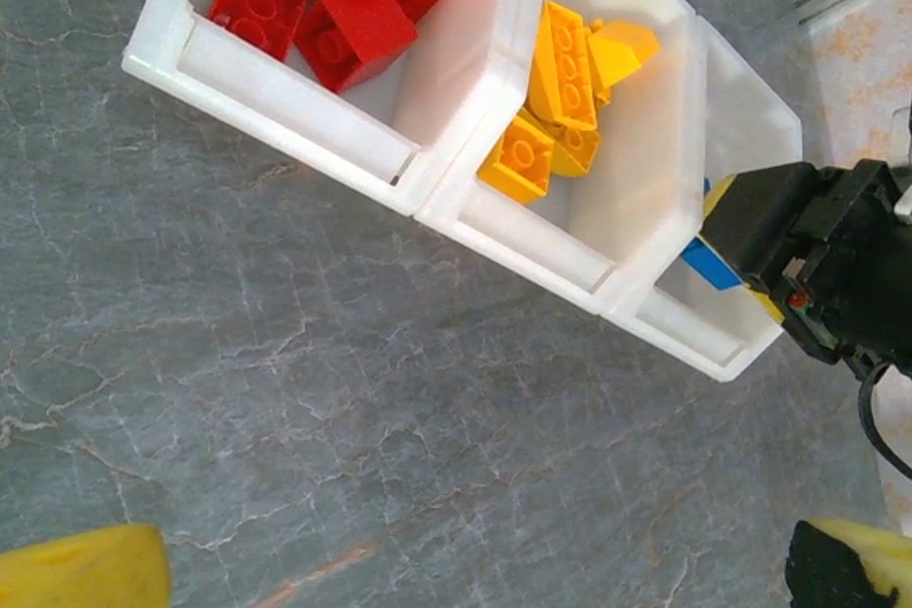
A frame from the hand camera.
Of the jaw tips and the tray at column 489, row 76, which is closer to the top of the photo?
the tray at column 489, row 76

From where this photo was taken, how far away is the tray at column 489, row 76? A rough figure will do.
10 inches

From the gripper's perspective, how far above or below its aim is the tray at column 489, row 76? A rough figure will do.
2 inches up

